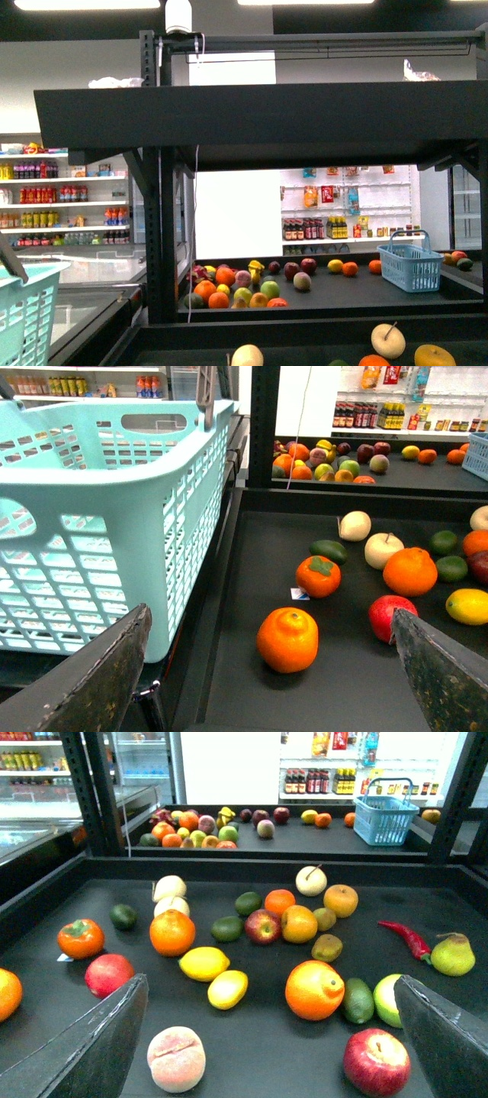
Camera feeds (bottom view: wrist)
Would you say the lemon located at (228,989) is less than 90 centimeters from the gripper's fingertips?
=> Yes
